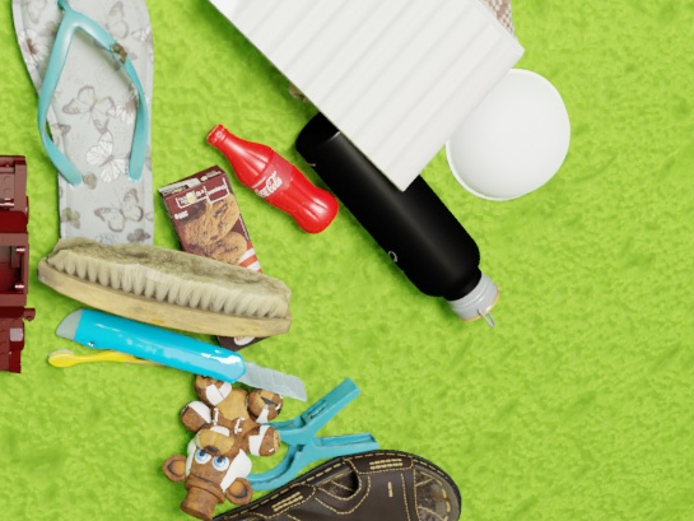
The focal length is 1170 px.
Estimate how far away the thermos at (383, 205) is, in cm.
93.9
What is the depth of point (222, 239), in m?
0.909
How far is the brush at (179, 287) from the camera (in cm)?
87.6
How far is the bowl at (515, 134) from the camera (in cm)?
95.1
